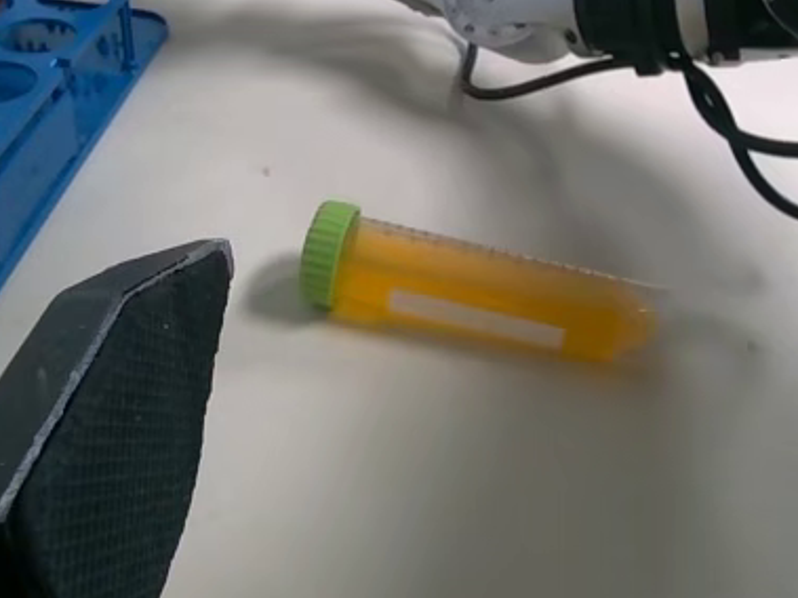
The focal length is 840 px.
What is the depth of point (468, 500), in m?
0.22
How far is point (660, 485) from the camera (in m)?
0.23
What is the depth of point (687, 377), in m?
0.27
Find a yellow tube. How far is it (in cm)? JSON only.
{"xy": [371, 272], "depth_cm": 25.8}
